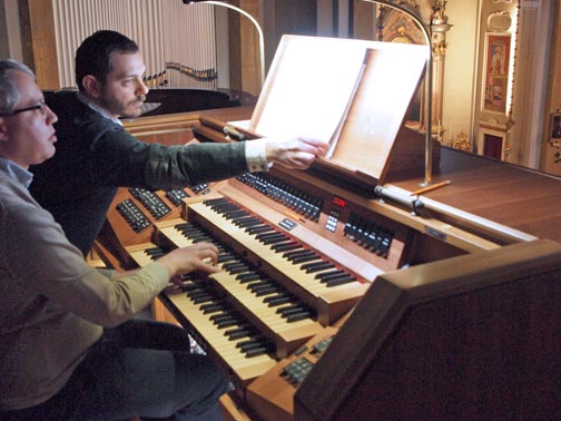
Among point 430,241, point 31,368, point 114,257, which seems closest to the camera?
point 31,368

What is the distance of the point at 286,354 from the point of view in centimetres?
218

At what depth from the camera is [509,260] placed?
1.66 metres

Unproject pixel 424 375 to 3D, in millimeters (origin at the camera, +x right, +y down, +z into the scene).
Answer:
(318, 367, 1633)

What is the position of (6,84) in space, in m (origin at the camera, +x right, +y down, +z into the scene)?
(-0.71, -0.33, 1.87)

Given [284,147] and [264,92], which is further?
[264,92]

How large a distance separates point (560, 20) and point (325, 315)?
11.0 m

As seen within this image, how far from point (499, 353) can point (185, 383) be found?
2.93ft

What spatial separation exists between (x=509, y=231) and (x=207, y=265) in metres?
0.93

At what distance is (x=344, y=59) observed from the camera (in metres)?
2.65

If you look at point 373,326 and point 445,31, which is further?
point 445,31

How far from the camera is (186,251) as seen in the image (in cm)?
230

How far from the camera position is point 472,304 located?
1617 millimetres

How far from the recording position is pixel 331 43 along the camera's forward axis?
2783 millimetres

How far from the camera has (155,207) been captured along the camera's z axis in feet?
11.1

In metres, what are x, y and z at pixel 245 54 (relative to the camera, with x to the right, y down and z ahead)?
(-0.41, -1.81, 8.53)

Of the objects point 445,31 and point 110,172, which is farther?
point 445,31

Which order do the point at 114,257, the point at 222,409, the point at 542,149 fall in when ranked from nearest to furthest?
1. the point at 222,409
2. the point at 114,257
3. the point at 542,149

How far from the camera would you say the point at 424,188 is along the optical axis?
2299 mm

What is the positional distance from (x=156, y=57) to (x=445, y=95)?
7241 mm

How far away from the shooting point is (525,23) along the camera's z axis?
39.6 ft

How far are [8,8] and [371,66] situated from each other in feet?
14.1

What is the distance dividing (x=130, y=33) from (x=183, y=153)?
505cm
